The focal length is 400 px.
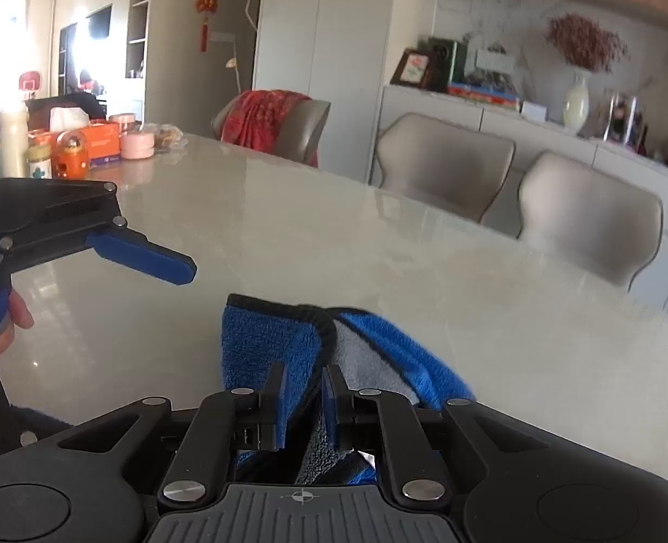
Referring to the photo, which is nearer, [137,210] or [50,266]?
[50,266]

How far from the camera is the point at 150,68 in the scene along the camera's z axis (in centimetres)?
253.3

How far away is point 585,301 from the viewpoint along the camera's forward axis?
0.465 m

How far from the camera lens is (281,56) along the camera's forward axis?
66.44 inches

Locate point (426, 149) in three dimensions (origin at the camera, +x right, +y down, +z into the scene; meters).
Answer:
(0.295, -0.384, 1.216)

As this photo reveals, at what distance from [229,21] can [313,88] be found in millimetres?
1860

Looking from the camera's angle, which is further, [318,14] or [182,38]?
[182,38]

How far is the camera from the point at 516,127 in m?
1.188

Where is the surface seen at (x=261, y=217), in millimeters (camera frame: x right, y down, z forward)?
(-102, -76, 562)

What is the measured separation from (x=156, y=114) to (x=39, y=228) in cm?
308.1

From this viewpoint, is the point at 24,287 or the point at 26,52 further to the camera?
the point at 26,52

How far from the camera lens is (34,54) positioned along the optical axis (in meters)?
3.521

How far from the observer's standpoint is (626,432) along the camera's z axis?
0.846 feet

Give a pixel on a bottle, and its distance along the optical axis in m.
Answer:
(70, 161), 0.611 m

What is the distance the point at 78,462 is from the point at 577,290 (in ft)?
1.910

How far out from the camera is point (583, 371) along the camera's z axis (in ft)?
1.089

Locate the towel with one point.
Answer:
(260, 339)

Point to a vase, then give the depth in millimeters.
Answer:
(576, 104), 1147 millimeters

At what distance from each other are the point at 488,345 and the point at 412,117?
3.546ft

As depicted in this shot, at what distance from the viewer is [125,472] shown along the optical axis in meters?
0.061
